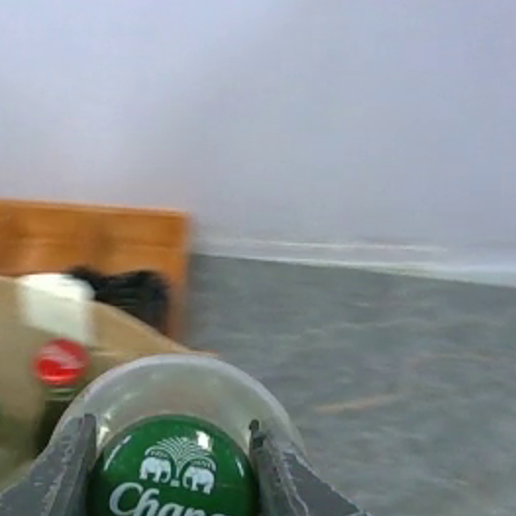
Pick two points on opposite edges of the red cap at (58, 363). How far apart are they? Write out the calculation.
Actual size ≈ 2.8 cm
Edges: (34, 363), (87, 363)
Size in pixels = 87 - 34 = 53 px
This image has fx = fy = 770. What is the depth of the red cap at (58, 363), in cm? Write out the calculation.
Distance from the camera = focal length × actual size / size in pixels = 770 × 2.8 / 53 = 40.7 cm
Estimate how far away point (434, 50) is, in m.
0.586
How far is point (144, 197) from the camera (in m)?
0.724
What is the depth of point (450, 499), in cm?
61.0
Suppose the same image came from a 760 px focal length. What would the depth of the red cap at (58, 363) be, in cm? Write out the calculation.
Distance from the camera = focal length × actual size / size in pixels = 760 × 2.8 / 53 = 40.2 cm
